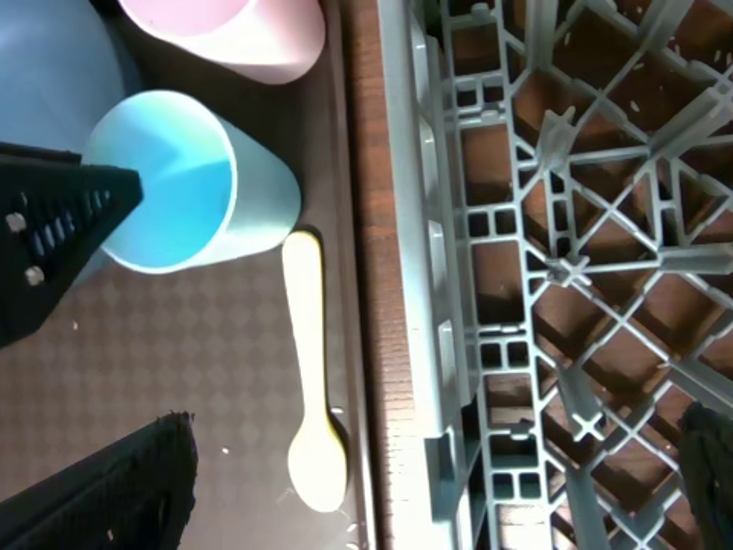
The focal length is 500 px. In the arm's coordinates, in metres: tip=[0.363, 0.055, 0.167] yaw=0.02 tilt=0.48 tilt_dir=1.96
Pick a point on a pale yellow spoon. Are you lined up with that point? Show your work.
Pale yellow spoon: at (318, 459)
Going straight down, the gripper lands at: (487, 345)
Error right in the picture ~ -0.094 m
Error up in the picture ~ -0.067 m
Picture right, in the arm's axes = (cos(yaw), sin(yaw)) = (cos(0.02), sin(0.02)) = (1.000, 0.020)
Picture up, in the arm's axes = (-sin(yaw), cos(yaw)) = (-0.020, 1.000)
Move = error right * picture right + error up * picture up = -0.094 * (1.000, 0.020) + (-0.067) * (-0.020, 1.000) = (-0.093, -0.069) m
Target = tip + move = (0.363, 0.055) + (-0.093, -0.069) = (0.270, -0.014) m
Distance to move = sqrt((-0.093)**2 + (-0.069)**2) = 0.116 m
Lined up (within 0.02 m)? 0.116 >= 0.02, so no
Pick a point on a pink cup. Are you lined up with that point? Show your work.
Pink cup: at (260, 37)
Going straight down, the gripper lands at: (487, 345)
Error right in the picture ~ -0.097 m
Error up in the picture ~ 0.141 m
Picture right, in the arm's axes = (cos(yaw), sin(yaw)) = (cos(0.02), sin(0.02)) = (1.000, 0.020)
Picture up, in the arm's axes = (-sin(yaw), cos(yaw)) = (-0.020, 1.000)
Move = error right * picture right + error up * picture up = -0.097 * (1.000, 0.020) + 0.141 * (-0.020, 1.000) = (-0.100, 0.139) m
Target = tip + move = (0.363, 0.055) + (-0.100, 0.139) = (0.263, 0.194) m
Distance to move = sqrt((-0.100)**2 + 0.139**2) = 0.171 m
Lined up (within 0.02 m)? 0.171 >= 0.02, so no
